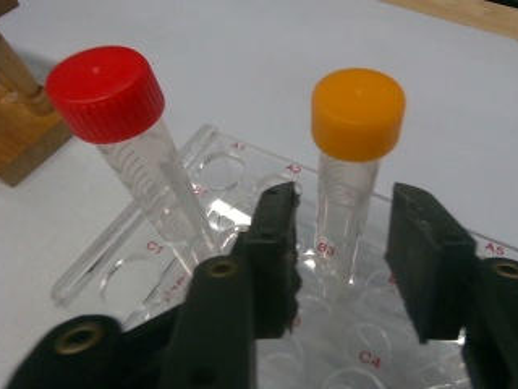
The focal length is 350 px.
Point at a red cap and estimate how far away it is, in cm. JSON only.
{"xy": [106, 93], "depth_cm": 6.8}
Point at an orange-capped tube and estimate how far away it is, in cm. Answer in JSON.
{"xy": [358, 96], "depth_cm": 7.6}
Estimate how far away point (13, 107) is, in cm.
22.7
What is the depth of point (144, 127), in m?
0.075
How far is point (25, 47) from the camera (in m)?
0.290
